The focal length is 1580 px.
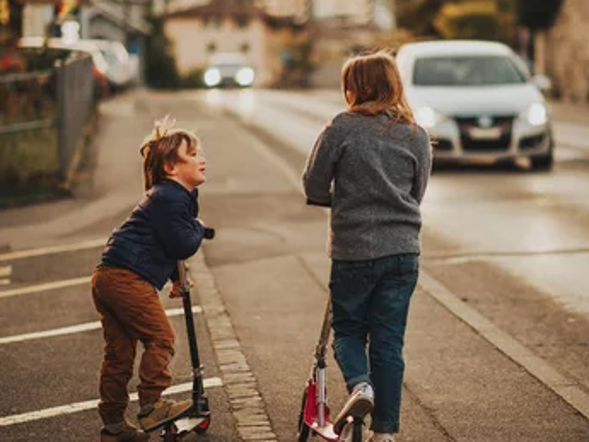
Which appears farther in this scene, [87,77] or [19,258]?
[87,77]

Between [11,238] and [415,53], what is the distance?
9778 mm

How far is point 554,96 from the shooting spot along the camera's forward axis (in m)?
51.6

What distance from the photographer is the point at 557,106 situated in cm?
4497

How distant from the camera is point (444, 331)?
8.86m

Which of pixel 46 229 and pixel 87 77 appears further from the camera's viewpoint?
pixel 87 77

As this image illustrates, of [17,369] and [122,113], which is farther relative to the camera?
[122,113]

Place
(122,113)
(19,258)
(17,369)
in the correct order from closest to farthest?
(17,369)
(19,258)
(122,113)

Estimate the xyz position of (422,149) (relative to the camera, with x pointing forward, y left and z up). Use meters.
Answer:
(5.96, -0.48, 0.27)

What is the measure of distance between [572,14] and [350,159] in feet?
145

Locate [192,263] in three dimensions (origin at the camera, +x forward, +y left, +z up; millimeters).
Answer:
(11943, 769, -320)

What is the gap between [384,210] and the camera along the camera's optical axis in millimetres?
5921

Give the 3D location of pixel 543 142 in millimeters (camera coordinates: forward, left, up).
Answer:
(20274, -3219, 1013)

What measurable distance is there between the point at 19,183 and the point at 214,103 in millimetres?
26001

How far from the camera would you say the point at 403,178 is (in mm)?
5946

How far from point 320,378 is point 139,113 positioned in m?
31.1

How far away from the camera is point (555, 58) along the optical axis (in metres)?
51.0

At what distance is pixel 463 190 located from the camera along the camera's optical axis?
17615 millimetres

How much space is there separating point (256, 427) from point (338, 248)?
1.00 meters

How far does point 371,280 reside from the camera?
5910 millimetres

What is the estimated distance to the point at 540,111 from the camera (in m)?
20.3

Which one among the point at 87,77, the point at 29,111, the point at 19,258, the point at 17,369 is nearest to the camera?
the point at 17,369

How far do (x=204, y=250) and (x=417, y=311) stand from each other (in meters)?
3.51
